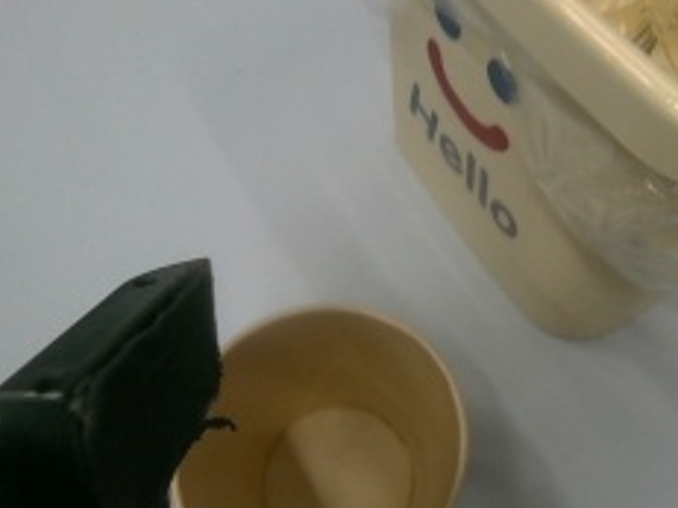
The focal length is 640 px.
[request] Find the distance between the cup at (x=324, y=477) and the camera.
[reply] 23.1 centimeters
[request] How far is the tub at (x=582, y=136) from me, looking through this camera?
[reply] 14.7 centimeters
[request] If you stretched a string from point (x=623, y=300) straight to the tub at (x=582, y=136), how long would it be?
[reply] 8.3 centimeters
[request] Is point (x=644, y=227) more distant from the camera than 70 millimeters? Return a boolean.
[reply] true
